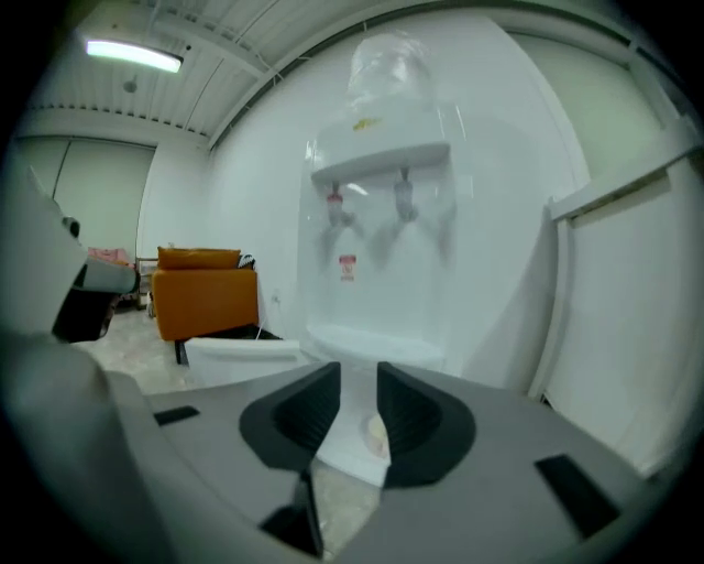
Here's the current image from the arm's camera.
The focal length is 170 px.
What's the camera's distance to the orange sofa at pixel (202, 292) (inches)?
Its depth is about 32 inches.

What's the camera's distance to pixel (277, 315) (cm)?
Somewhere near 102 centimeters.

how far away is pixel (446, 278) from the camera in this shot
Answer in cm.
It's about 21 centimeters away.

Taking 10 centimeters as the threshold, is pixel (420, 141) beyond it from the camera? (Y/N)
Y

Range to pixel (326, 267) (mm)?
Maybe 316 millimeters.

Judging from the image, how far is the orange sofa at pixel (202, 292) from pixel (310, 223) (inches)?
About 40 inches apart.

